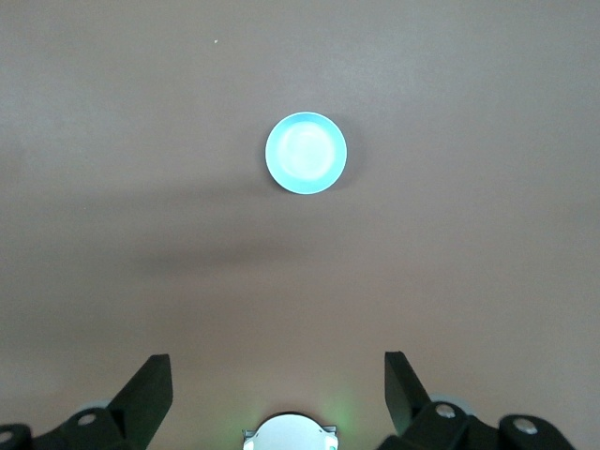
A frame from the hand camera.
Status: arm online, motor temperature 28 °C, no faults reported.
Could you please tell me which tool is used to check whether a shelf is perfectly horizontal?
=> A spirit level
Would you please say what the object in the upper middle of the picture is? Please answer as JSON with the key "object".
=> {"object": "round light blue item that looks like a small bowl or cup seen from above"}
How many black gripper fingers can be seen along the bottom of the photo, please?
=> Two fingers
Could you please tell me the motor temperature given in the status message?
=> The motor temperature is 28 °C.
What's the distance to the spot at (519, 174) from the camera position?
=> 59.0 cm.
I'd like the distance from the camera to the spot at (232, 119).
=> 57.1 cm.
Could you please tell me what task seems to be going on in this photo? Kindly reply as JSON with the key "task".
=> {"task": "possibly moving an open gripper towards a round light blue object to pick it up"}
